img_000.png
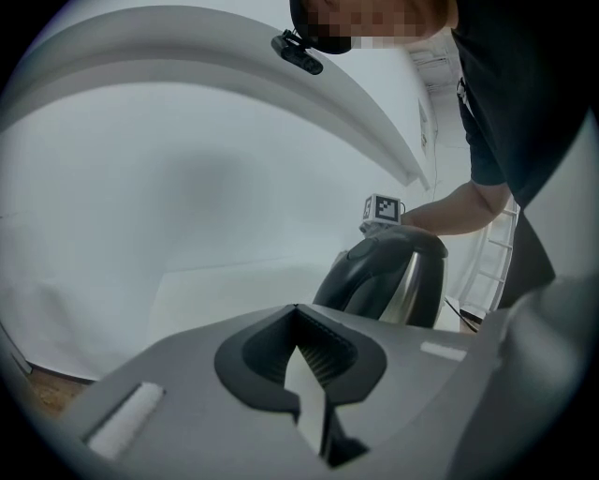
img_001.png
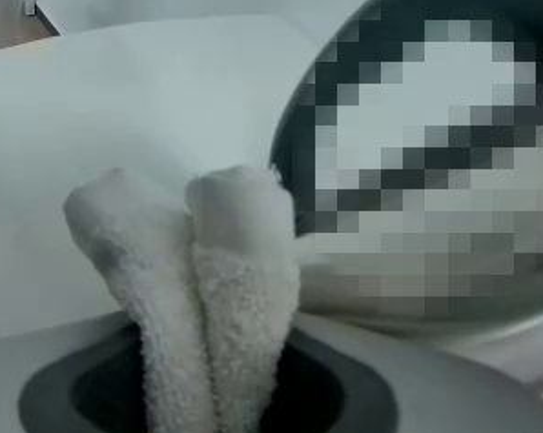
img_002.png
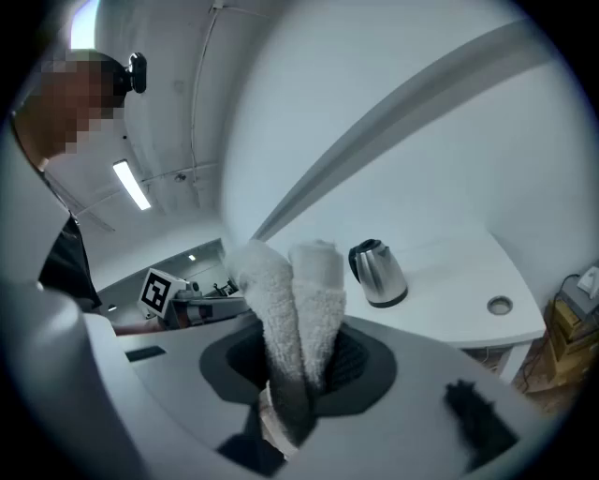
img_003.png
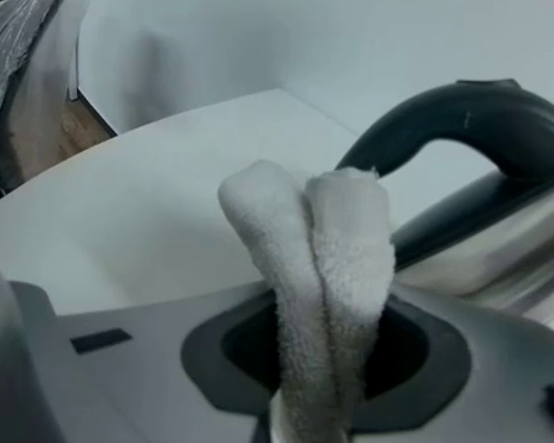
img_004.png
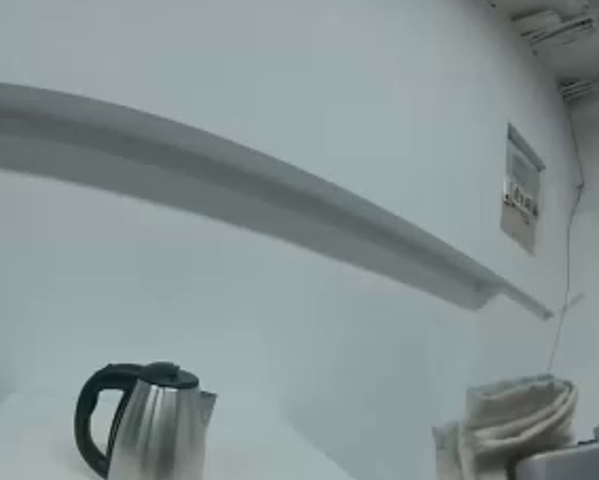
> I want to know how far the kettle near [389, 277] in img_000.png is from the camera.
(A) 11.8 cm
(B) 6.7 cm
A
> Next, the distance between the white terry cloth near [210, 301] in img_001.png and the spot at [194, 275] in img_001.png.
0.9 cm
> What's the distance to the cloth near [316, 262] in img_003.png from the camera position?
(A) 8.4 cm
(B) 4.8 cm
A
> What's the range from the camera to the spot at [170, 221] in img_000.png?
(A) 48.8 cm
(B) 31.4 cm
B
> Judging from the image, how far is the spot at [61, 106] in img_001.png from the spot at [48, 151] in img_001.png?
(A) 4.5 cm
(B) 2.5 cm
A
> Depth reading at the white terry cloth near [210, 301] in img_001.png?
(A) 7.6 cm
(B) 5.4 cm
A
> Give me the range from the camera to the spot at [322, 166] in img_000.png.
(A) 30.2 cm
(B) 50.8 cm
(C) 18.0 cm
B
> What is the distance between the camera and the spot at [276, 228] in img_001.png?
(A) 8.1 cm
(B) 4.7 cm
A
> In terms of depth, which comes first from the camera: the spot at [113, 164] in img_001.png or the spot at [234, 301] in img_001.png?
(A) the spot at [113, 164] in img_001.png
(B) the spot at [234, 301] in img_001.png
B
